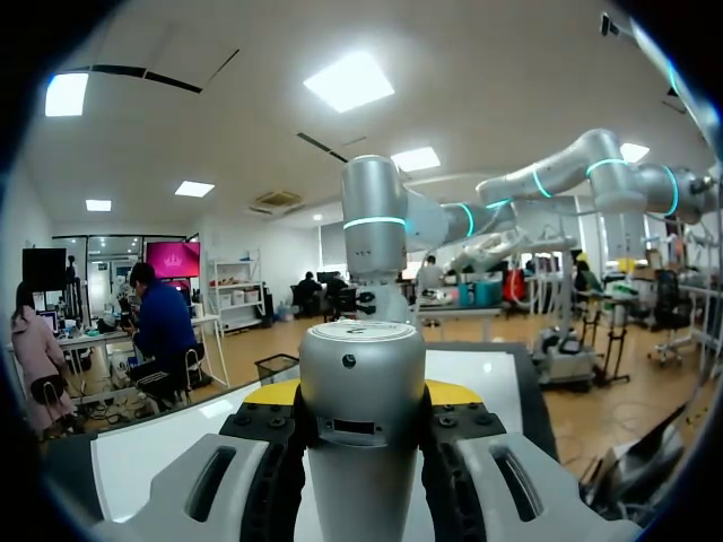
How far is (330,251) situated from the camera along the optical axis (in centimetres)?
601.3

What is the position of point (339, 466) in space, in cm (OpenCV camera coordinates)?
(-1.1, 7.2, 7.0)

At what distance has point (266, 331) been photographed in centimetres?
439.4

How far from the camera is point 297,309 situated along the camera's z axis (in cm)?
571.9

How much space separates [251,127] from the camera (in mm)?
1906

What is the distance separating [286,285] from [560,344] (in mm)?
5553

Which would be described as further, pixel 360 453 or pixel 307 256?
pixel 307 256

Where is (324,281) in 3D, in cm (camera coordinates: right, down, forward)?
(-105.9, 5.7, 589.4)

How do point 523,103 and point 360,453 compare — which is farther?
point 523,103

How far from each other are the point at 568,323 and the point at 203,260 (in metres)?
5.865

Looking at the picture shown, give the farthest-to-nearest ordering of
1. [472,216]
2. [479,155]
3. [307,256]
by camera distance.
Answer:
[307,256] → [479,155] → [472,216]

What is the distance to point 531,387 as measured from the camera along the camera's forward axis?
39.1 cm

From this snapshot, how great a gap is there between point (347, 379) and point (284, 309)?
571.4 centimetres

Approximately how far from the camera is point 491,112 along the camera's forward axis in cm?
183.7

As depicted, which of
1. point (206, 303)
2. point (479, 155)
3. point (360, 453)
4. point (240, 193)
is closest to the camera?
point (360, 453)

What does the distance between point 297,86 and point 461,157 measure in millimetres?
2541

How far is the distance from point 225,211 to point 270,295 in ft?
7.104

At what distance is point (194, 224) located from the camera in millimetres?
4367

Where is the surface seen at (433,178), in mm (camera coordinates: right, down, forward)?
(1133, -1732, 3756)

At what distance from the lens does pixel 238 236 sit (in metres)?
4.744

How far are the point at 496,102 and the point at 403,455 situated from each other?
2.750 meters

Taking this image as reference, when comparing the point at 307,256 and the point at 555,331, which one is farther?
the point at 307,256

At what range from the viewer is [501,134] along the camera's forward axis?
2264mm
